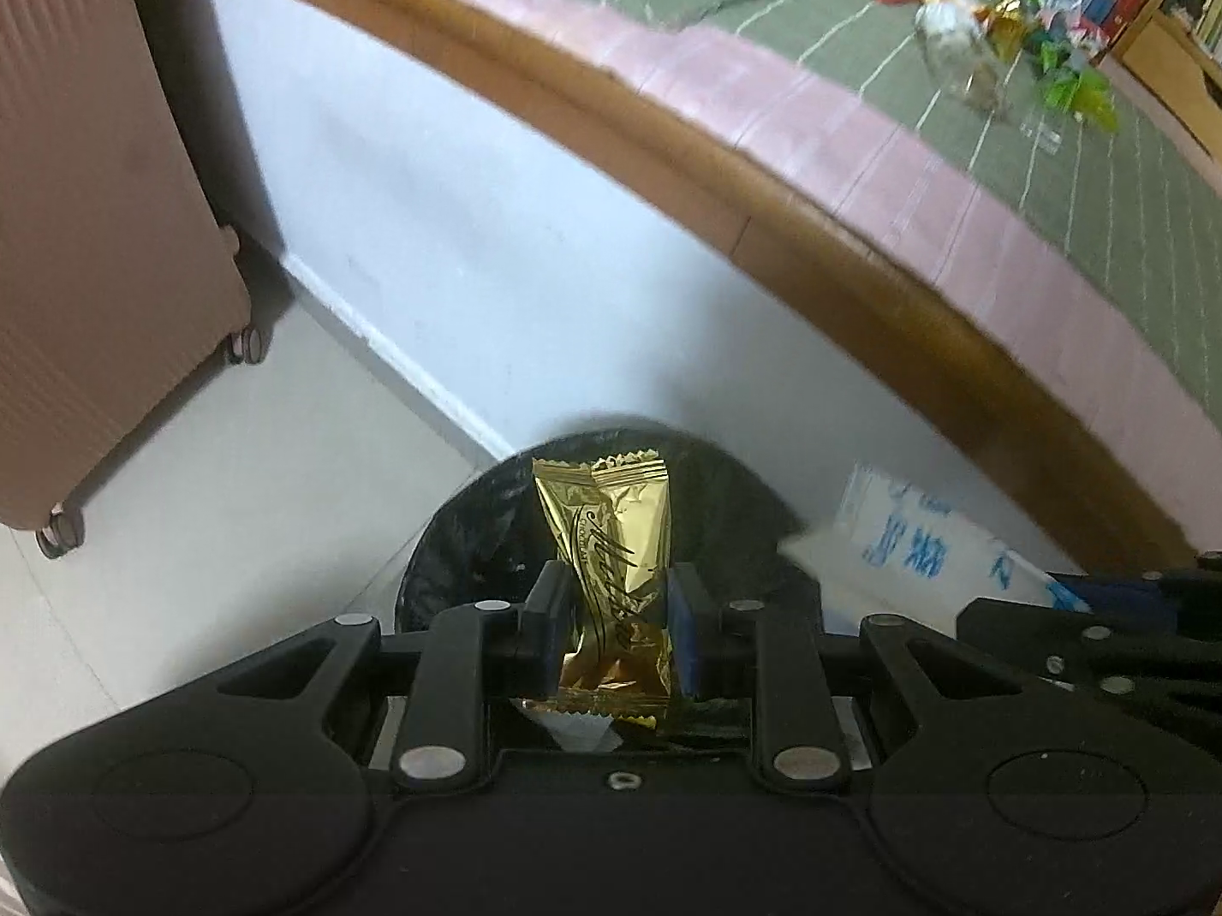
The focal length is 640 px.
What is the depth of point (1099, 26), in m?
0.461
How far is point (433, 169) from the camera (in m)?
0.413
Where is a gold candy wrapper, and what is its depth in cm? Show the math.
Position in the image: (606, 511)
Edge pixels: (599, 459), (617, 717)
Apparent size = √((617 - 599)² + (717 - 459)²) = 259 px
Actual size ≈ 6.8 cm
Distance from the camera = focal length · actual size / apparent size = 640 · 6.8 / 259 = 16.8 cm
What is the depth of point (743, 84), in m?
0.231
